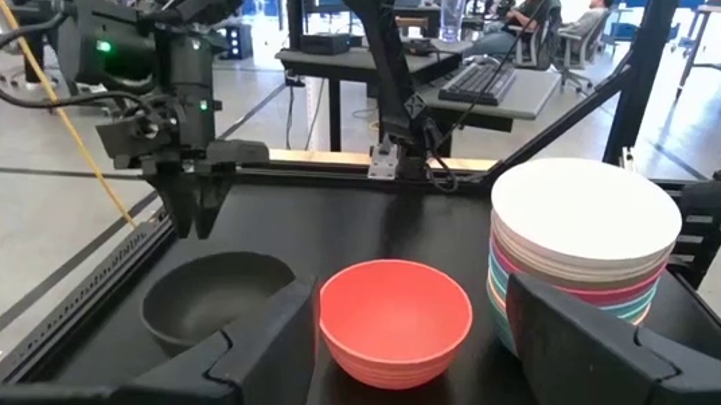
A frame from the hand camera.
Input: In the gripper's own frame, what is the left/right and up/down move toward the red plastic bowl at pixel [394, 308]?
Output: right: 10 millimeters and down: 202 millimeters
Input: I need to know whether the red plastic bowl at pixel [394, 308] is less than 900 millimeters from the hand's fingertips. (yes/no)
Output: yes
